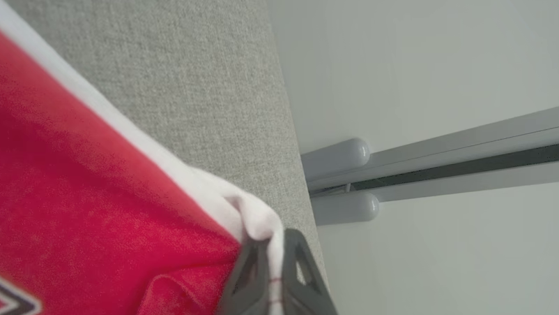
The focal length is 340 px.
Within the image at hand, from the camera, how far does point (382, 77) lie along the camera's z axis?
45.1 centimetres

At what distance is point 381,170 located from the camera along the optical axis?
0.467 m

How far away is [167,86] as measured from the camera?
0.122 m

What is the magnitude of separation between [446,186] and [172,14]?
372 millimetres

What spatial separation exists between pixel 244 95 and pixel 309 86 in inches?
15.16

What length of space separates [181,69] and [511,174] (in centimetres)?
36.5

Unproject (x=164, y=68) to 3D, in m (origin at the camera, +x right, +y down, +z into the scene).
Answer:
(-0.040, -0.030, 0.123)

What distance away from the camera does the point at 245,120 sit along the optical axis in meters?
0.151

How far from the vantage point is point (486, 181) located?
379 mm

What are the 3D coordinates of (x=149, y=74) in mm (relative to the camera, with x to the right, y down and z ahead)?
(-43, -27, 117)

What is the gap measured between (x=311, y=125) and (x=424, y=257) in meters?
0.244

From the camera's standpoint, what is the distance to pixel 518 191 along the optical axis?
35.8 centimetres

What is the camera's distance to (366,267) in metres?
0.484

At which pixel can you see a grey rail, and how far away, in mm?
[518, 137], 359 mm

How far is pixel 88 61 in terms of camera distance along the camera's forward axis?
10.2cm

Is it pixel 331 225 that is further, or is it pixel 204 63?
pixel 331 225

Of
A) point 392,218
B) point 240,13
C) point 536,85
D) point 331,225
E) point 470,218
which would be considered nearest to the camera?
point 240,13

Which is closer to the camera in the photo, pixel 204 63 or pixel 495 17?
pixel 204 63
